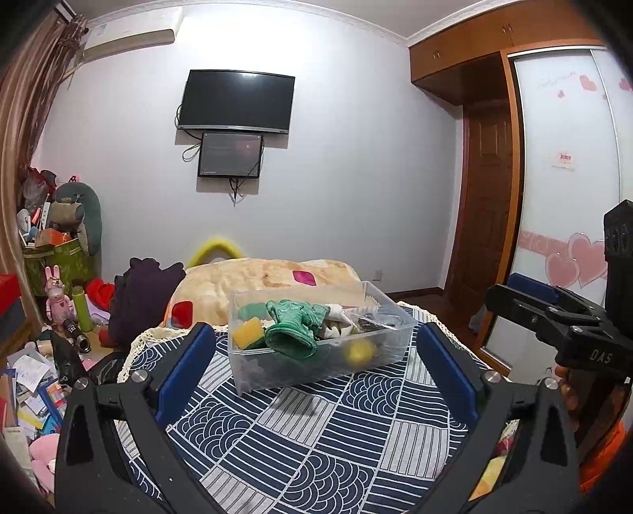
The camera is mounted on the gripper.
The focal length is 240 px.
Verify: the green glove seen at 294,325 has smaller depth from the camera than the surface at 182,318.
Yes

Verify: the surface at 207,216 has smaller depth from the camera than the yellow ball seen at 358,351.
No

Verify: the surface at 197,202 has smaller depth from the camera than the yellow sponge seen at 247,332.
No

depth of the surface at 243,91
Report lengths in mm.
I'd say 1242 millimetres.

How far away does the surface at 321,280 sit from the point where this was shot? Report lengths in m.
0.923 metres from the camera.

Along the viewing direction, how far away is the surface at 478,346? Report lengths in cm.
It's roughly 124.2 centimetres from the lens.

